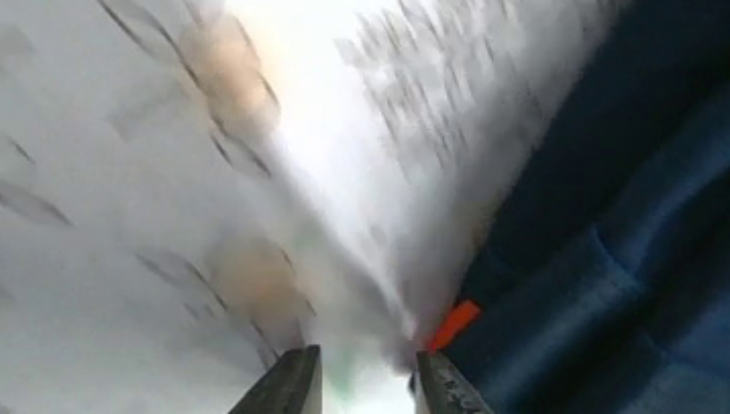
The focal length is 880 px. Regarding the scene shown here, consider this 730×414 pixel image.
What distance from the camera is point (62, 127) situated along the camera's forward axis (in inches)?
4.54

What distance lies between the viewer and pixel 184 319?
0.448 ft

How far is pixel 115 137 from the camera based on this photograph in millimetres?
118

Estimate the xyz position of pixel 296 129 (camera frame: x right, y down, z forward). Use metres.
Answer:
(-0.010, -0.011, 0.129)

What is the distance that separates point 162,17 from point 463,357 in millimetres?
72

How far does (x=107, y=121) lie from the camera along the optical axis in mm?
117

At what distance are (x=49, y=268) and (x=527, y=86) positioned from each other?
7.8 centimetres

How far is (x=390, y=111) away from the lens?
133 mm

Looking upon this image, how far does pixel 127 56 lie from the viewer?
0.375ft

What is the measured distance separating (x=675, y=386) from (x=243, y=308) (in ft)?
0.23

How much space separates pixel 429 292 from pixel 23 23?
0.08 m

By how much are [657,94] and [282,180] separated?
2.45 inches

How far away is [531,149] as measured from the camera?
0.484ft

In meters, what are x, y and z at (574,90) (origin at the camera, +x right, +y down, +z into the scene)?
(0.034, -0.019, 0.145)

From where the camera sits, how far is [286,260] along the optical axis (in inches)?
5.47

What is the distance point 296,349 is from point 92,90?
5.3cm

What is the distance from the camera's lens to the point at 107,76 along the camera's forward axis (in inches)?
4.51

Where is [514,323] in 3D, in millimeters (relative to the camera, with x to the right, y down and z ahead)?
(24, 19, 140)
